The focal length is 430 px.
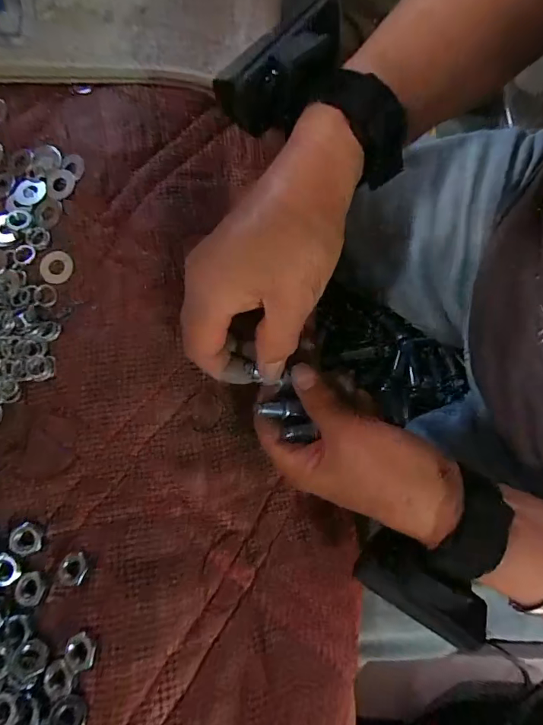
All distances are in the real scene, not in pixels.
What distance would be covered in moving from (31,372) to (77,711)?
179mm

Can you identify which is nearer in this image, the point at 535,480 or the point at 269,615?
the point at 269,615

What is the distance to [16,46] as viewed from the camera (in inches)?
12.10

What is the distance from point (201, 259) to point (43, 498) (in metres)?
0.162

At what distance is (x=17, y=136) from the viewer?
31.1 cm

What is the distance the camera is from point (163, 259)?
26.8cm

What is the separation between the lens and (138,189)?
288 mm

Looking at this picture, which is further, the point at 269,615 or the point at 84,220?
the point at 84,220

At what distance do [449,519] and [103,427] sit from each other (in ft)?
0.640

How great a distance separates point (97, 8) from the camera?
309 millimetres

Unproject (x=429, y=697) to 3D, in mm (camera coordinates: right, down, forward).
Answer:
(150, 318, 412)

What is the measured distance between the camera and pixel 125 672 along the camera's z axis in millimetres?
215

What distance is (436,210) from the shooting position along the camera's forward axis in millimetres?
353

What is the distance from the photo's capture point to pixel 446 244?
362 millimetres

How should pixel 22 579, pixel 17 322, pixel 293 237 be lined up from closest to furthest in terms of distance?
pixel 293 237, pixel 22 579, pixel 17 322

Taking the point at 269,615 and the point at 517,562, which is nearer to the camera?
the point at 517,562

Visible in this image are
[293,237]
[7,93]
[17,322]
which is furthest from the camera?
[7,93]

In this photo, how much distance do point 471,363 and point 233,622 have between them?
0.245 meters

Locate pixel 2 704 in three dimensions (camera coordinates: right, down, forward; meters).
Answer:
(-0.131, 0.166, 0.211)

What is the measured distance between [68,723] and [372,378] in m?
0.327

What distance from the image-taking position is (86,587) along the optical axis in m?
0.229

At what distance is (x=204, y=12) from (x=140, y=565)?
1.258 feet

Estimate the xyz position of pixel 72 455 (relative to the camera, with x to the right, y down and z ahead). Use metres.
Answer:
(-0.115, 0.053, 0.250)
